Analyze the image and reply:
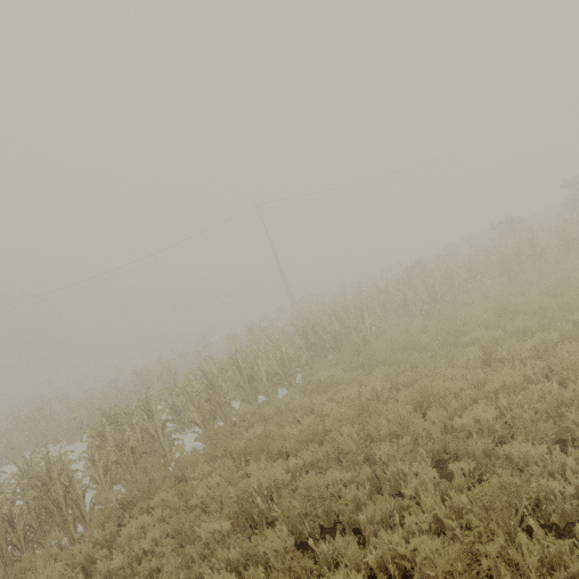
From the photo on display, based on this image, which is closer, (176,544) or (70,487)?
(176,544)

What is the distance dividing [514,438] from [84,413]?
1761 cm

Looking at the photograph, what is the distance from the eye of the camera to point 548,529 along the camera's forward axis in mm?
3591

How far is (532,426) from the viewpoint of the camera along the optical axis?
15.3ft

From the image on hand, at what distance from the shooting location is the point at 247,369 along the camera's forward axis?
1130 cm

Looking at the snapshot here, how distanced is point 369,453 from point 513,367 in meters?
3.58

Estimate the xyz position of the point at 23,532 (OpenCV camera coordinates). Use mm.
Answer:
(-4867, 4475, 6772)

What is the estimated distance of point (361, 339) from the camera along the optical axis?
40.3ft

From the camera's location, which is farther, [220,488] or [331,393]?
[331,393]

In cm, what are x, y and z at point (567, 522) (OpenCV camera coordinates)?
(282, 237, 359)

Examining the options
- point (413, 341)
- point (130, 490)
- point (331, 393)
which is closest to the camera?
point (130, 490)

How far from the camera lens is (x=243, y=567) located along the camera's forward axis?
4.52m

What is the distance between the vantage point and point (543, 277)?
13.2 meters

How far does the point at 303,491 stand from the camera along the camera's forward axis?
15.6 feet

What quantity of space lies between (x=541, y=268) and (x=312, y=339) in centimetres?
997

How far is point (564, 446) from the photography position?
467 centimetres

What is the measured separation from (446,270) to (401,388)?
358 inches

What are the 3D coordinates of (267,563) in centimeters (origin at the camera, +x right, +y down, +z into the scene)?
(-26, 333, 438)

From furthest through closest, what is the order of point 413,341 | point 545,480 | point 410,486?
1. point 413,341
2. point 410,486
3. point 545,480

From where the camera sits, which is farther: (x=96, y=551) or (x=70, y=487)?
(x=70, y=487)

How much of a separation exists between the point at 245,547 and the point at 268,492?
1.55 metres
